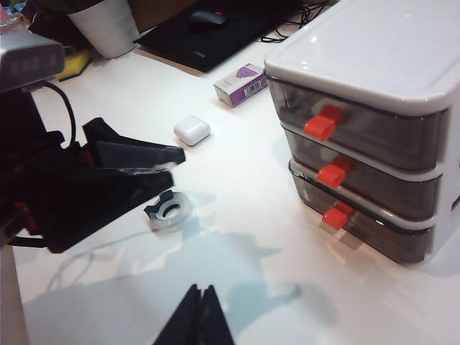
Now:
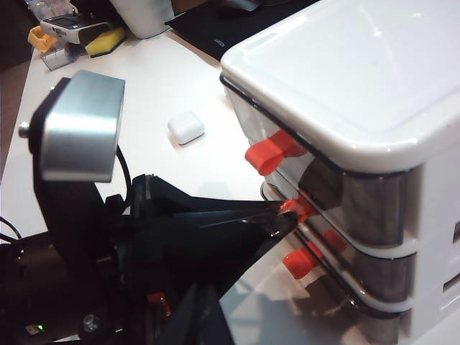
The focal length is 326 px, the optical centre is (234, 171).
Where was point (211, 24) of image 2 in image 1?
[183, 39]
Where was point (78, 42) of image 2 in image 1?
hidden
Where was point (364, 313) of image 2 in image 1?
[400, 236]
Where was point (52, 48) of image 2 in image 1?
hidden
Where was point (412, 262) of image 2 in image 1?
[438, 184]
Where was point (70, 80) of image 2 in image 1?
moved
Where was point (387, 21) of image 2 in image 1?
[391, 22]
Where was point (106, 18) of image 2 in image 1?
[67, 42]
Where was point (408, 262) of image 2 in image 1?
[436, 184]
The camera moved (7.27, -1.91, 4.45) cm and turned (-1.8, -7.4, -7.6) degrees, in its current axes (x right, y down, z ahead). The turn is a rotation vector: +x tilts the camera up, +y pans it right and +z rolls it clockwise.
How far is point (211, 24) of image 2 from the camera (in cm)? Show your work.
In image 1: (183, 39)
Lens distortion: small
With the camera's turn undone = (183, 39) rotated by (1.8, 7.4, 7.6) degrees = (244, 25)
Shift in x = 244 - 211 = 33 px
Pixels from centre = 244 - 234 = 10 px
Depth = (focal length * move right - pixels from centre * move ahead) / shift = (326 * 7.27 - 10 * 4.45) / 33 = (2370.02 - 44.5) / 33 = 2325.52 / 33 = 70.5 cm
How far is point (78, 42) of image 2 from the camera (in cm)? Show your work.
In image 1: hidden, so can't triangulate
Depth by eye ~ 92.7 cm
